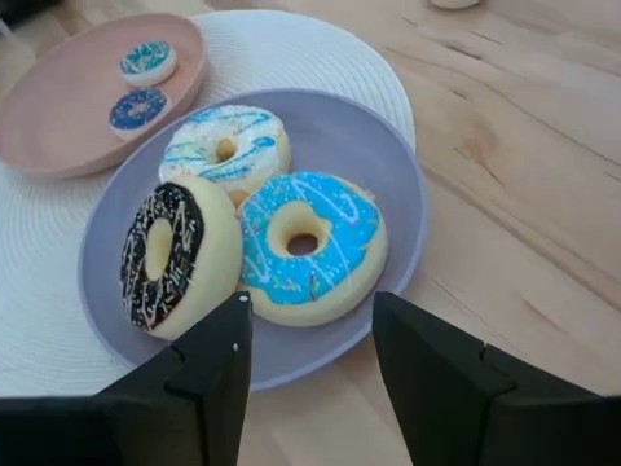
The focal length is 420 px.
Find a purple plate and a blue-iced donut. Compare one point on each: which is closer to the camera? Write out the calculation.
Purple plate: at (347, 144), depth ≈ 25.4 cm
Blue-iced donut: at (307, 286), depth ≈ 18.9 cm
Comparison: 18.9 < 25.4
Answer: blue-iced donut
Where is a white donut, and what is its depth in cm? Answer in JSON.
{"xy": [227, 148], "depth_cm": 26.5}
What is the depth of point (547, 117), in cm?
24.6
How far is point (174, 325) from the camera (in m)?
0.187
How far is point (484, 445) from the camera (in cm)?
6.1
